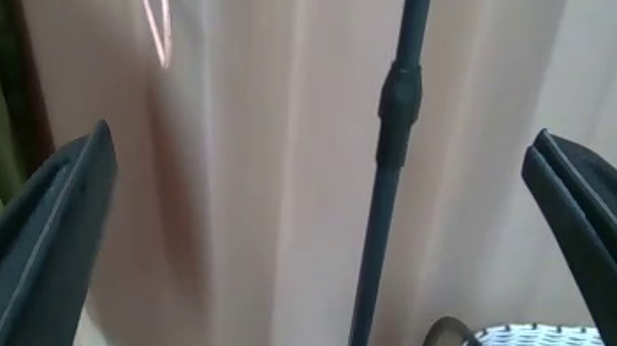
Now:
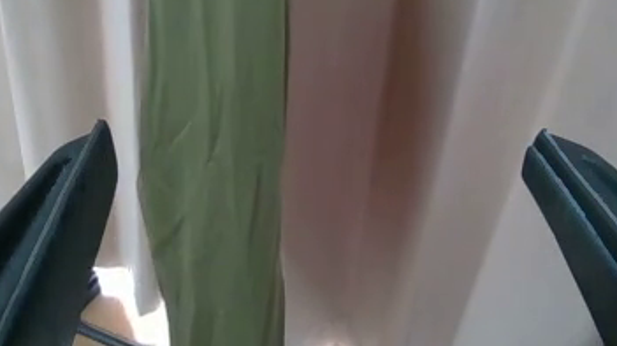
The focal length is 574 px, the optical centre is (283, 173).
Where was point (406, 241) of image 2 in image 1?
[208, 307]
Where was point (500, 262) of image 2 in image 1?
[285, 304]
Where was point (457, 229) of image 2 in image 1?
[246, 287]
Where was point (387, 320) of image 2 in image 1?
out of view
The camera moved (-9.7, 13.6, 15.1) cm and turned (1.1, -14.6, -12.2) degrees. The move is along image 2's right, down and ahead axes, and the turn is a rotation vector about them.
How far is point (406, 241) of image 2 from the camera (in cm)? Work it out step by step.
Same point in image 1: (208, 307)
Lens distortion: small
Corrected for the turn = (208, 307) rotated by (-1.1, 14.6, 12.2) degrees = (326, 314)
Disparity in x = 326 − 406 = -80 px
Pixels from centre = 326 − 283 = 43 px
Depth = (focal length × move right − pixels from centre × move ahead) / disparity = (574 × (-9.7) − 43 × 15.1) / (-80) = (-5567.8 − 649.3) / (-80) = -6217.1 / (-80) = 77.7 cm
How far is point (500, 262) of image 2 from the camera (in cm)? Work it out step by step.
Same point in image 1: (285, 304)
Lens distortion: small
Corrected for the turn = (285, 304) rotated by (-1.1, 14.6, 12.2) degrees = (403, 333)
Disparity in x = 403 − 500 = -97 px
Pixels from centre = 403 − 283 = 120 px
Depth = (focal length × move right − pixels from centre × move ahead) / disparity = (574 × (-9.7) − 120 × 15.1) / (-97) = (-5567.8 − 1812) / (-97) = -7379.8 / (-97) = 76.1 cm
